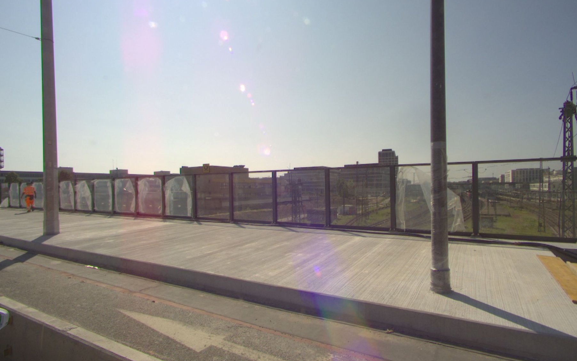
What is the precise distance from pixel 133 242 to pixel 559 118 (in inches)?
828

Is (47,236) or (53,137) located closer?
(47,236)

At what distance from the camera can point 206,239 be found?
8365mm

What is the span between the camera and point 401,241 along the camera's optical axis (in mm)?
7446

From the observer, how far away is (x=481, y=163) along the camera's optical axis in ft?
25.6

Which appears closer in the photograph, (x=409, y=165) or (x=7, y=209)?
(x=409, y=165)

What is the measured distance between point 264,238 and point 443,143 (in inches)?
208

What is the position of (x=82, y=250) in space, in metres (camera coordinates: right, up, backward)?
(-4.83, -1.58, -7.31)

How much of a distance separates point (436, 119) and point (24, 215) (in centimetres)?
1949

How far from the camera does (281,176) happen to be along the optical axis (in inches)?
417

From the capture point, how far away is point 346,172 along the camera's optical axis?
9462 millimetres

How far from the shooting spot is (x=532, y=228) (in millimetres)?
76084

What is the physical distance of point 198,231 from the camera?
31.6ft

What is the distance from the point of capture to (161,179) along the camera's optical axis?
14.2 metres

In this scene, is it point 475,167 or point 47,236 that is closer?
point 475,167

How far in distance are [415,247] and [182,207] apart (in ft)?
32.5

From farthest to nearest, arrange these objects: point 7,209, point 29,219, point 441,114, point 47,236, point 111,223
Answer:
point 7,209
point 29,219
point 111,223
point 47,236
point 441,114

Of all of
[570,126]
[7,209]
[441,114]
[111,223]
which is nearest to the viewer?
[441,114]

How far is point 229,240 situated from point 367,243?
11.2ft

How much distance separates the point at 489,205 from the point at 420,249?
99.8 inches

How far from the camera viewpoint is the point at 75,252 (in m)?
7.45

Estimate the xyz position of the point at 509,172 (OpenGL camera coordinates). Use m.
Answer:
(5.24, 0.17, -7.47)

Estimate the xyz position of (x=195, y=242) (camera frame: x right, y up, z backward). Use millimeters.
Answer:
(-2349, -1497, -7911)
